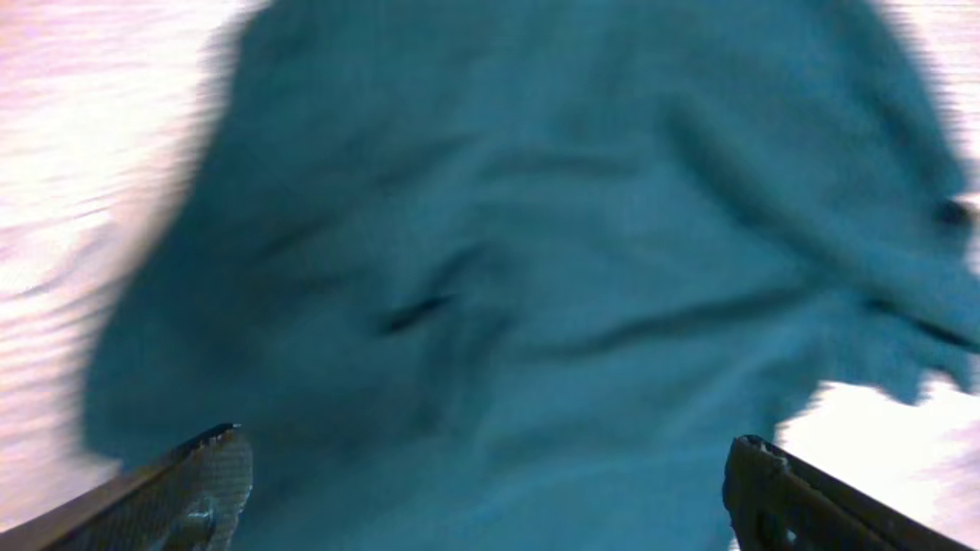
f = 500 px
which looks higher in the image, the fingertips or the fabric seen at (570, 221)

the fabric seen at (570, 221)

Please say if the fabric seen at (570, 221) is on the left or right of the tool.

right

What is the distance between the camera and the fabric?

~0.240 m

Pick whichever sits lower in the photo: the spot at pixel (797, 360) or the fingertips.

the fingertips

